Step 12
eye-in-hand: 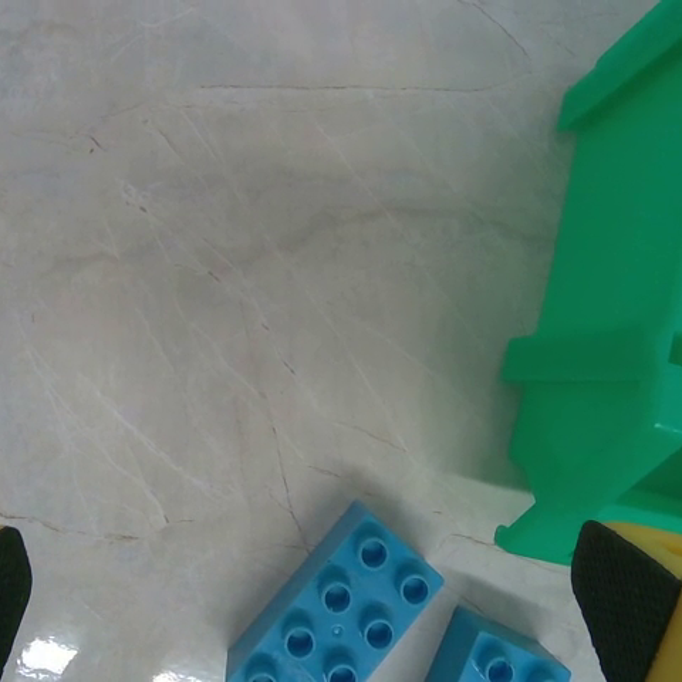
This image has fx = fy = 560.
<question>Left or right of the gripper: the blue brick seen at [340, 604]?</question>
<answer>Right.</answer>
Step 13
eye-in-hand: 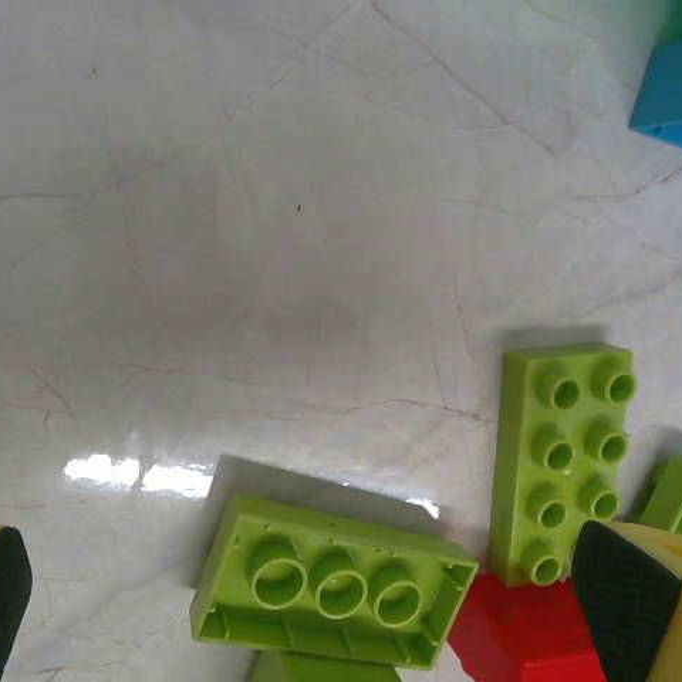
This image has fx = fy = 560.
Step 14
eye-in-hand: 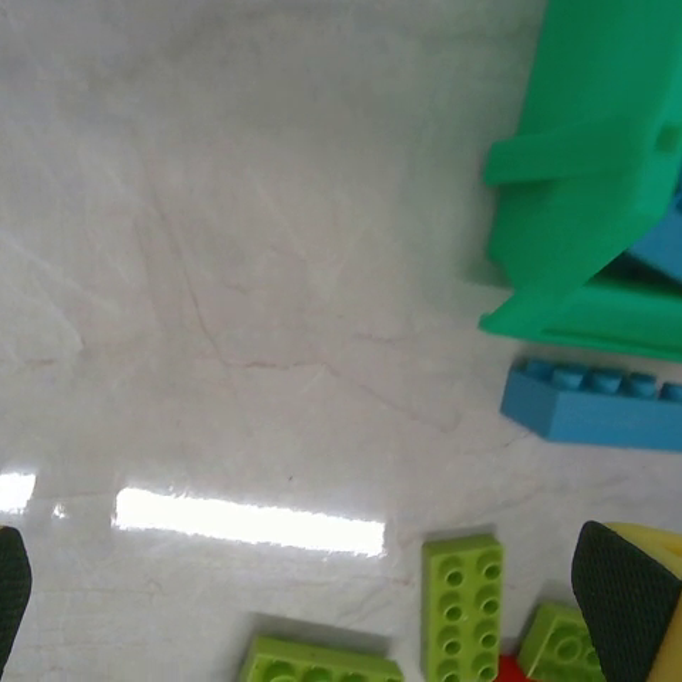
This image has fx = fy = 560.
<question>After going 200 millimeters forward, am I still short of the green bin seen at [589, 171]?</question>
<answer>No.</answer>
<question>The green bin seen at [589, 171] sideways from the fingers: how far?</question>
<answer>Right: 77 millimeters.</answer>
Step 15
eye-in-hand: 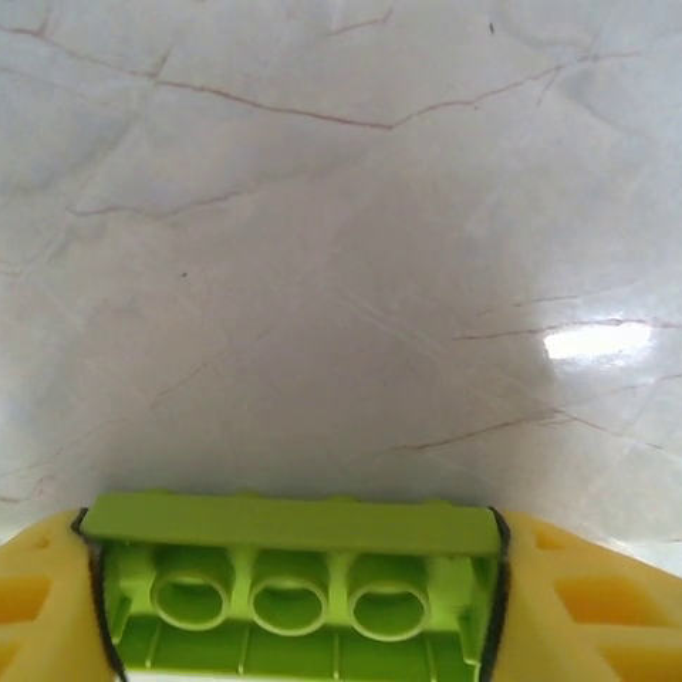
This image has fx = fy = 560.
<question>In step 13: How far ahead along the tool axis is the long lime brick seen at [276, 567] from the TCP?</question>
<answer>24 millimeters.</answer>
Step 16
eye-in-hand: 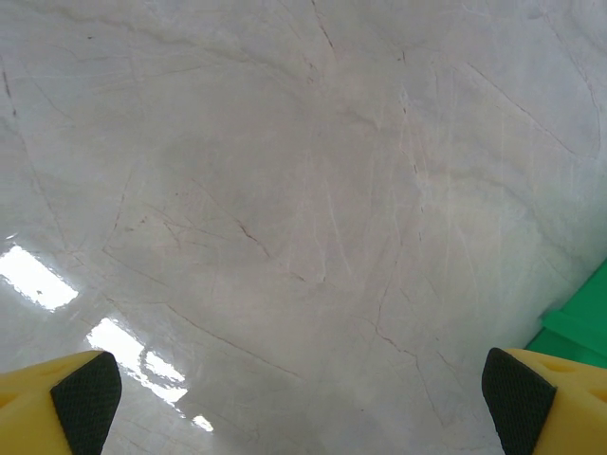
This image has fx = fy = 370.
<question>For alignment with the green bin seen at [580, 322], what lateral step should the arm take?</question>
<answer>Right: 169 millimeters.</answer>
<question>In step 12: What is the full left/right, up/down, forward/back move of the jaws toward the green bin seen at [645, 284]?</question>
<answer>Right: 83 millimeters / up: 27 millimeters / forward: 56 millimeters.</answer>
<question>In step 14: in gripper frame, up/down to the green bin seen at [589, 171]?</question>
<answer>Up: 49 millimeters.</answer>
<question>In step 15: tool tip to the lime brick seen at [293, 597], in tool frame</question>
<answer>Left: 1 millimeter / down: 3 millimeters / back: 6 millimeters.</answer>
